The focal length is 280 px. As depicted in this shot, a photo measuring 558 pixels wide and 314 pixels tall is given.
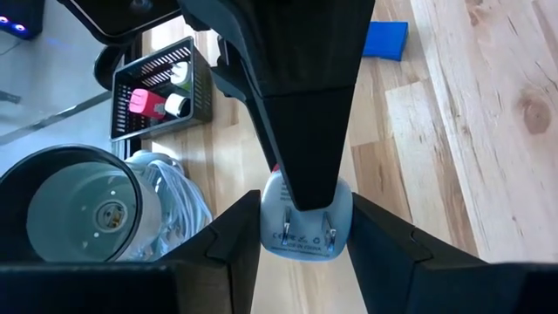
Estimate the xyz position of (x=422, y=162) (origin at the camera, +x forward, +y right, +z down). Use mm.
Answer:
(261, 132, 3)

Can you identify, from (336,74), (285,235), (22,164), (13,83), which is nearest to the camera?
(336,74)

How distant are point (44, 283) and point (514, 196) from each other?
11.47 inches

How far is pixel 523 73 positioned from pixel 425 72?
0.07 meters

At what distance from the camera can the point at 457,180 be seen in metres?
0.25

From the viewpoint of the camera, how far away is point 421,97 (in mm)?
271

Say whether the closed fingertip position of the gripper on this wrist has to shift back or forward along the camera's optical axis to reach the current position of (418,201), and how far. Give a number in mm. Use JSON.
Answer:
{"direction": "forward", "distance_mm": 147}

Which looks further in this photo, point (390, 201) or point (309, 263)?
point (309, 263)

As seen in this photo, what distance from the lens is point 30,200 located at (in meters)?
0.24

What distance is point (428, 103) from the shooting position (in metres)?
0.27

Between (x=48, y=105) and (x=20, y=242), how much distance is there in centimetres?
280.6

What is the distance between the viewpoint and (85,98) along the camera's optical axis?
2.12 m

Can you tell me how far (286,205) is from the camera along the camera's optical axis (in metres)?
0.09

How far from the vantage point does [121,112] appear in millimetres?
409

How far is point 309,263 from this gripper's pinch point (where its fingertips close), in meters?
0.20

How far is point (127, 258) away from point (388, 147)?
0.26 metres

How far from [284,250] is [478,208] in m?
0.22

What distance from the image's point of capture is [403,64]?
28.4 cm

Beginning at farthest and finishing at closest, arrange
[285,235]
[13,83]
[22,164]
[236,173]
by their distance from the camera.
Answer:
[13,83], [236,173], [22,164], [285,235]

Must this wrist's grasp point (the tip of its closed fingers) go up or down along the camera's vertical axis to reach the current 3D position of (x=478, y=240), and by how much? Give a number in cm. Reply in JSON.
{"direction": "down", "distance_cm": 4.8}

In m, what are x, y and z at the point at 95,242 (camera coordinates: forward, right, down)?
(0.294, -0.194, 0.087)

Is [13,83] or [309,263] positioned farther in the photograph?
[13,83]

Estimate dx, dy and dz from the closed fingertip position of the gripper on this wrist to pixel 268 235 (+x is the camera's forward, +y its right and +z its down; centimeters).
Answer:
(-2.0, -1.4, 0.5)

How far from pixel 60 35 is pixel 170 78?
2915 millimetres

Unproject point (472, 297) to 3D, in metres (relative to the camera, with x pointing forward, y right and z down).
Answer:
(0.044, 0.030, 0.022)

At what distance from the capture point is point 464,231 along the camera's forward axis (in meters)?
0.24

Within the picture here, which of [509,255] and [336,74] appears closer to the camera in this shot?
[336,74]
